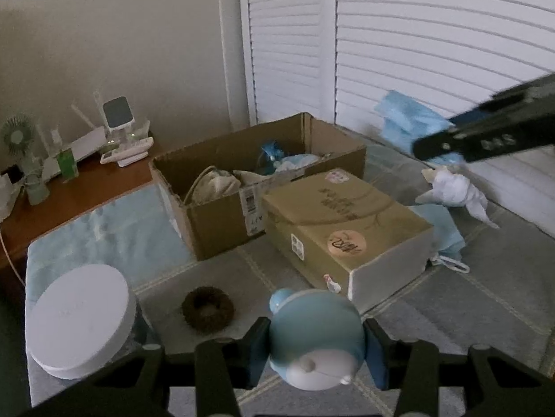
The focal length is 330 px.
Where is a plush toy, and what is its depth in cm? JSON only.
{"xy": [317, 340], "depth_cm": 12.2}
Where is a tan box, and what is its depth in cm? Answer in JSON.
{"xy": [354, 242], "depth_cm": 25.0}
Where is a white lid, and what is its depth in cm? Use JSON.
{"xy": [81, 322], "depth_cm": 18.1}
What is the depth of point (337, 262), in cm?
23.7
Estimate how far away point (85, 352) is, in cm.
16.5
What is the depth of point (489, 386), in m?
0.068
